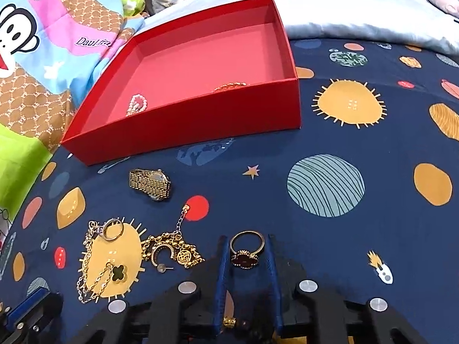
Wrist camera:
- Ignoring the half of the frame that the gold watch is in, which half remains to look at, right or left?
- Right
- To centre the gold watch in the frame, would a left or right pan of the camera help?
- Left
